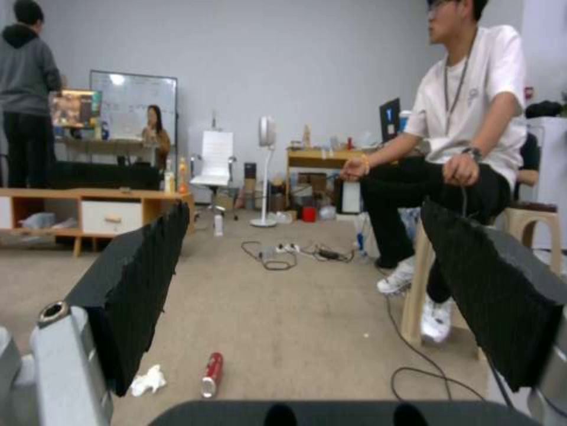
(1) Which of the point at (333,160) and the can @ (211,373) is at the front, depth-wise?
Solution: The can @ (211,373)
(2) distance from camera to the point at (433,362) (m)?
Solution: 1.159 metres
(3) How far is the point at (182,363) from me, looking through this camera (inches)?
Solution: 42.9 inches
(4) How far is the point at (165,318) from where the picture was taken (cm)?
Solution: 140.2 centimetres
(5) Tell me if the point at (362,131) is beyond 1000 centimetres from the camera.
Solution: No
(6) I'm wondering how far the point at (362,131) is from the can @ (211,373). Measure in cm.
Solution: 464.2 centimetres
